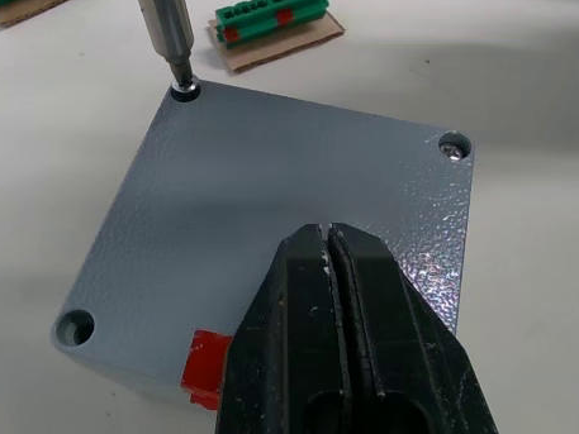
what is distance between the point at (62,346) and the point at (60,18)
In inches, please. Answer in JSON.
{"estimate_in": 7}

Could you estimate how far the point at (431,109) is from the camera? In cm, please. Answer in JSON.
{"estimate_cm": 20}

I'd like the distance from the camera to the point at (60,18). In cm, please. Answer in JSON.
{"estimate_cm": 22}

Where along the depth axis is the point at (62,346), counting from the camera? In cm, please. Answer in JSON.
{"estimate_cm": 9}

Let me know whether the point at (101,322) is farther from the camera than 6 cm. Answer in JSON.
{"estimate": true}

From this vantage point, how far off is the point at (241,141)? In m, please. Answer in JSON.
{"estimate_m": 0.12}

